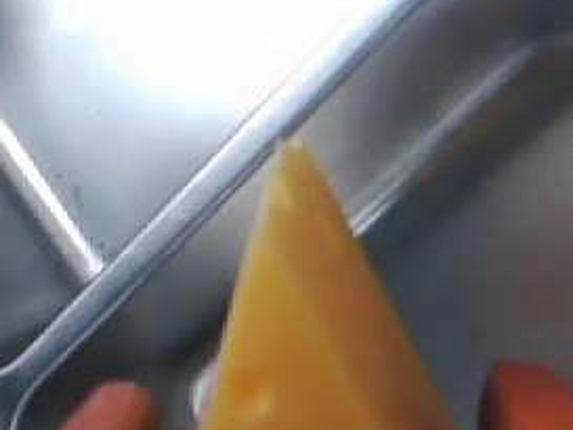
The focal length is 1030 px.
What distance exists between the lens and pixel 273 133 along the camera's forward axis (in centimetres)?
21.6

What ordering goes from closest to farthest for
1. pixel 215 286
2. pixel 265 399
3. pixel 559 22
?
1. pixel 265 399
2. pixel 559 22
3. pixel 215 286

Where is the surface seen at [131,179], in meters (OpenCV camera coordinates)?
(-0.036, -0.008, 0.242)

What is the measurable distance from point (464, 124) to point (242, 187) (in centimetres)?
5.1

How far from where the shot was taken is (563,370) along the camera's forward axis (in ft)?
0.638

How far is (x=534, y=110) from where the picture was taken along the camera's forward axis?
0.632 feet

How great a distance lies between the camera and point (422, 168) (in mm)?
205

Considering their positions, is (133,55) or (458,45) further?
(133,55)

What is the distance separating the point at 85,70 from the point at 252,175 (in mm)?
55

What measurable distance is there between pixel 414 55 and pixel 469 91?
0.53 inches

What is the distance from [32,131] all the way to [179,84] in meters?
0.046

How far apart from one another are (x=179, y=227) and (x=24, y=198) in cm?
5.0

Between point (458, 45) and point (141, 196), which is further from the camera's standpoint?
point (141, 196)

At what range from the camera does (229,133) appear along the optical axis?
0.739 feet

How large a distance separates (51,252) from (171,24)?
0.063 m

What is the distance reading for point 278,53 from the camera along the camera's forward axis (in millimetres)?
219

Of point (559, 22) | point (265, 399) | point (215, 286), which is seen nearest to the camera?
point (265, 399)

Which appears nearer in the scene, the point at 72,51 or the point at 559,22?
the point at 559,22

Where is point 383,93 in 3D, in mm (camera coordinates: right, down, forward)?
(20, -25, 208)

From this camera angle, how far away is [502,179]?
0.646 ft

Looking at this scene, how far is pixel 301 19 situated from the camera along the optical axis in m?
0.216

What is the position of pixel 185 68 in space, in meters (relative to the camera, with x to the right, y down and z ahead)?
(-0.023, -0.033, 0.231)

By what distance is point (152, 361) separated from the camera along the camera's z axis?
0.234 m
